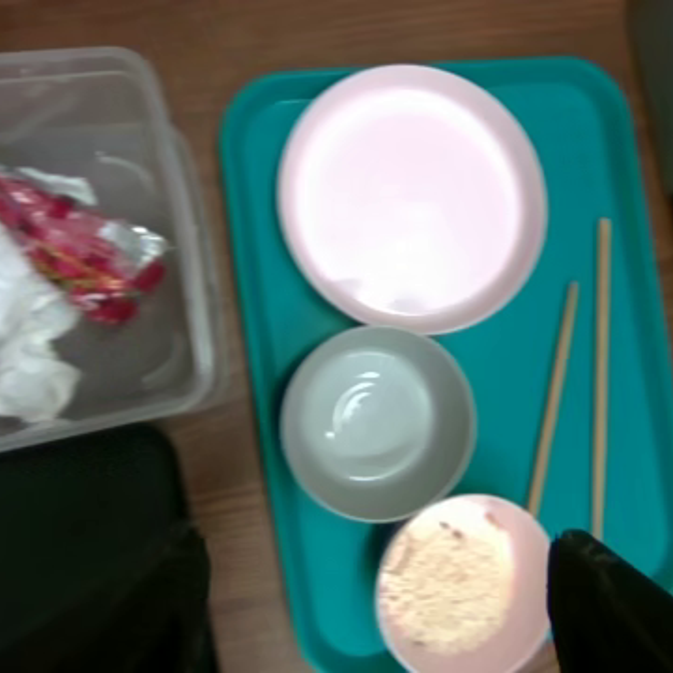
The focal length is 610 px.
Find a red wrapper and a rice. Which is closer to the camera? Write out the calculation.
Red wrapper: at (94, 253), depth ≈ 36.4 cm
Rice: at (447, 561), depth ≈ 41.2 cm
Comparison: 36.4 < 41.2
Closer to the camera: red wrapper
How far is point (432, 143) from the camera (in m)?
0.43
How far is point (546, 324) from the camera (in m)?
0.45
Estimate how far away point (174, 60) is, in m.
0.41
